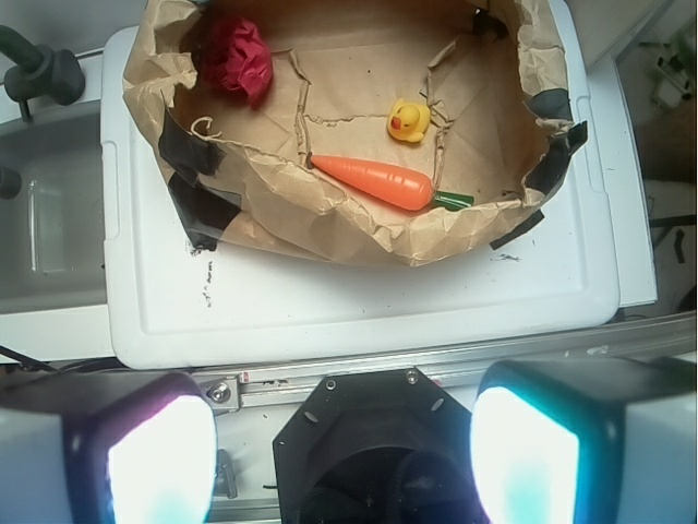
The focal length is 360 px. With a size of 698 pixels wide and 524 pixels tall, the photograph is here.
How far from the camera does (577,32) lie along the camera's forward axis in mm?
283

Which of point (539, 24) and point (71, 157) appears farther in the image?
point (71, 157)

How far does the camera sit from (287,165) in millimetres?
166

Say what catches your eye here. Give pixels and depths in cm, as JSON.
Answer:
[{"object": "duck", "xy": [409, 121], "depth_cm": 26.7}]

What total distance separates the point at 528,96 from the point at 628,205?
172mm

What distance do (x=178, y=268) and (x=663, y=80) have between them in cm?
127.7

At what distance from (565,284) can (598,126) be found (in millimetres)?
137

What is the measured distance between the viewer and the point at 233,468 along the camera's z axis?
0.911ft

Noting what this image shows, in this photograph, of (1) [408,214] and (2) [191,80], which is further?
(1) [408,214]

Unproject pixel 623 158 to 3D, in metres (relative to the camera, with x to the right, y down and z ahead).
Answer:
(0.245, -0.091, 0.282)

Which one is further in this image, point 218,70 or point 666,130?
point 666,130

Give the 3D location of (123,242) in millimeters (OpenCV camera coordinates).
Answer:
(-170, -20, 288)

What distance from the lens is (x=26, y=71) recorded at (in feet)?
0.897

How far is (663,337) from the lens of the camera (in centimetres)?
27.3

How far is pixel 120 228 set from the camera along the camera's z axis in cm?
28.9

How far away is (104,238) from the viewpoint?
0.300 meters

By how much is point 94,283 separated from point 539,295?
366mm

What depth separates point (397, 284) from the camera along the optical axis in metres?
0.281
